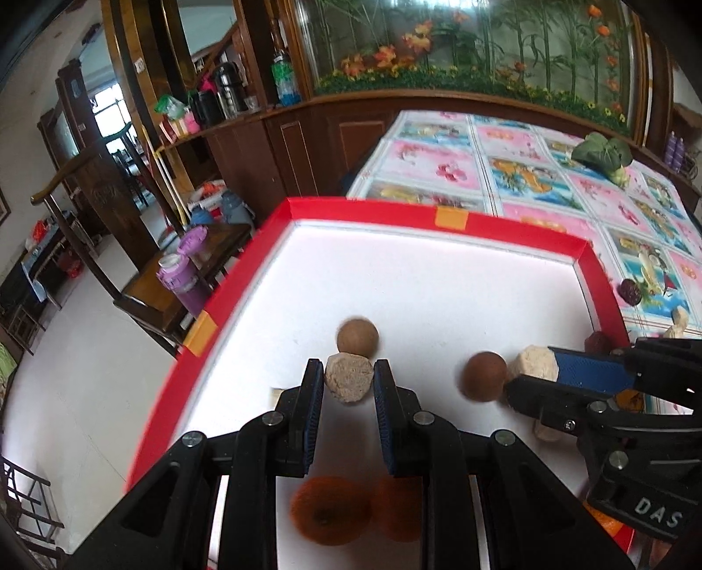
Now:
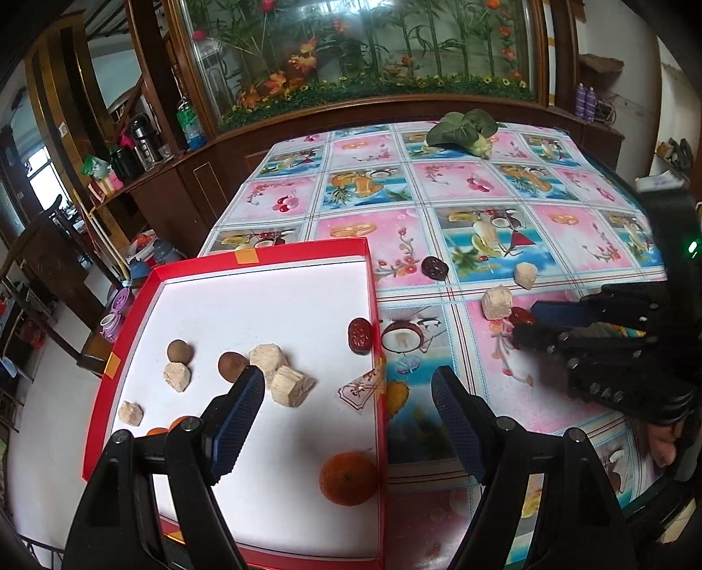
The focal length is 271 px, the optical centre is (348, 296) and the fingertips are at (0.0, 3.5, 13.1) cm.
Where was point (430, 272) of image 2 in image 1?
[628, 294]
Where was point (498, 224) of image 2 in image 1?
[653, 261]
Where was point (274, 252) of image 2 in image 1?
[486, 224]
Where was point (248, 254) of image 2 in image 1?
[454, 216]
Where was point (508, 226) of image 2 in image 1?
[659, 265]
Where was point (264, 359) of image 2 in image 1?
[541, 367]
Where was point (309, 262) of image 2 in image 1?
[522, 249]
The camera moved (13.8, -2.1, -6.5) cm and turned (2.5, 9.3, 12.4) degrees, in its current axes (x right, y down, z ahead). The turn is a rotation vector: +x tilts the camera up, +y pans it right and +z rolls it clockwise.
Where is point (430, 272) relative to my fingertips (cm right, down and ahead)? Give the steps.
In image 1: (628, 294)
Lens distortion: too large to triangulate
Estimated depth ≈ 23.8 cm
Right of the camera ≈ 7.5 cm
Down from the camera ≈ -2.2 cm
From the fingertips = (right, down, depth) - fingertips = (7.5, -2.2, 23.8) - (0.0, 3.5, 13.1) = (7.5, -5.7, 10.7) cm
Would closing now pinch that exact spot? no
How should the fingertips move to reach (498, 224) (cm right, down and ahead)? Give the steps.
In image 1: (653, 261)
Lens distortion: too large to triangulate
Estimated depth ≈ 27.9 cm
Right of the camera ≈ 17.9 cm
Down from the camera ≈ -8.6 cm
From the fingertips = (right, down, depth) - fingertips = (17.9, -8.6, 27.9) - (0.0, 3.5, 13.1) = (17.9, -12.1, 14.8) cm
Would closing now pinch that exact spot? no
